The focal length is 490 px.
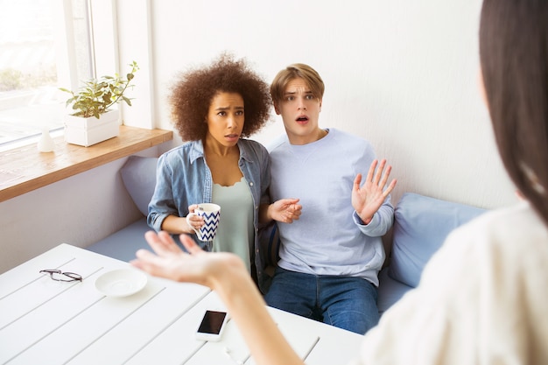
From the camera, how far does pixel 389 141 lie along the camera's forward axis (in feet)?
7.09

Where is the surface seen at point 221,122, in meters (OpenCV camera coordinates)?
(-0.20, -0.23, 1.89)

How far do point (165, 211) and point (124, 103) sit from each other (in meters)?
1.12

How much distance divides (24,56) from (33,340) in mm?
1607

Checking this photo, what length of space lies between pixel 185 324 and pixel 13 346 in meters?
0.43

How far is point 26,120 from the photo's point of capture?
2.48 metres

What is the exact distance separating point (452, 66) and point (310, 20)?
2.14ft

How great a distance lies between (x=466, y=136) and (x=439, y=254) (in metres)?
1.56

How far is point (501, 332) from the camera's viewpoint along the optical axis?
0.51 m

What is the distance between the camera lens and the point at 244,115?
2.03 meters

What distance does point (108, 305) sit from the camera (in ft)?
4.71

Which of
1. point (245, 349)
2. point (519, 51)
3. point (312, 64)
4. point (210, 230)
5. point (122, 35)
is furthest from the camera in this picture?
point (122, 35)

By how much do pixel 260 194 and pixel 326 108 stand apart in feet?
1.76

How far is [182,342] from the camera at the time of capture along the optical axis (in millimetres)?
1284

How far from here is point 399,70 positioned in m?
2.06

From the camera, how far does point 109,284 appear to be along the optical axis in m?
1.52

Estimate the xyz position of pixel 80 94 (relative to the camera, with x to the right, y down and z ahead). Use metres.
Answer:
(-0.94, -0.42, 2.40)

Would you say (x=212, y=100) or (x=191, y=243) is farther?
(x=212, y=100)

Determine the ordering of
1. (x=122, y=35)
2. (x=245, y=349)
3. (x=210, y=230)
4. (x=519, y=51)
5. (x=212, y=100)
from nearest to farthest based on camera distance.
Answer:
(x=519, y=51) < (x=245, y=349) < (x=210, y=230) < (x=212, y=100) < (x=122, y=35)

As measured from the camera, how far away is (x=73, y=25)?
102 inches

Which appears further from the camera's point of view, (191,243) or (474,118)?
(474,118)

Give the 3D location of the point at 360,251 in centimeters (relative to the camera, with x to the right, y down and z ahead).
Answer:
(34, 28, 197)

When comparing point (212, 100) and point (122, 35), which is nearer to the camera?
point (212, 100)
